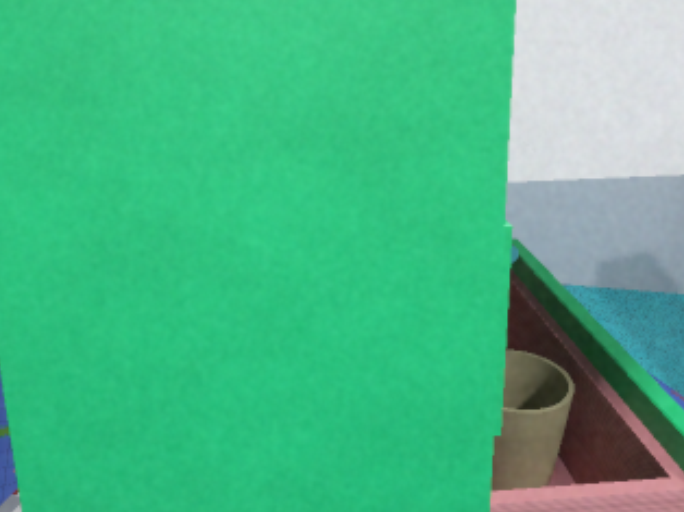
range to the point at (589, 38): 26.0cm
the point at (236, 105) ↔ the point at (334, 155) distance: 3.8cm
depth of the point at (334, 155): 24.1cm
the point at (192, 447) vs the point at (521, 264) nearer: The point at (192, 447)
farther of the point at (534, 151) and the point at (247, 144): The point at (534, 151)
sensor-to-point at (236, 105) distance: 23.1cm
